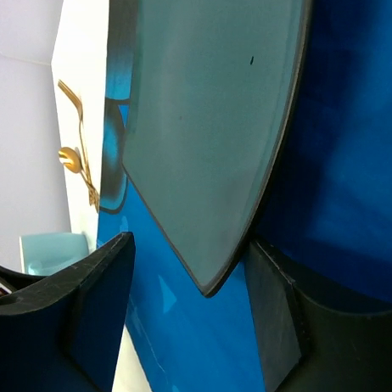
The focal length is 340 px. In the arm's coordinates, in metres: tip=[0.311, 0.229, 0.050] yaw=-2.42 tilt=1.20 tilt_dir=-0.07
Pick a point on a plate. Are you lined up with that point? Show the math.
Plate: pixel (207, 118)
Spot straight below the gripper: (224, 234)
Error right in the picture ≈ -0.024 m
Error up in the picture ≈ 0.056 m
Picture right, in the arm's axes = (cos(yaw), sin(yaw)) = (cos(-2.42), sin(-2.42)) = (-0.751, -0.661)
Picture up, in the arm's axes = (-sin(yaw), cos(yaw)) = (0.661, -0.751)
Move = error right * picture right + error up * picture up = -0.024 * (-0.751, -0.661) + 0.056 * (0.661, -0.751) = (0.055, -0.026) m
Target = tip + move = (0.311, 0.229) + (0.055, -0.026) = (0.366, 0.203) m
Length of the move = sqrt(0.055^2 + (-0.026)^2) = 0.061 m
Lined up (within 0.02 m)? 0.061 >= 0.02, so no
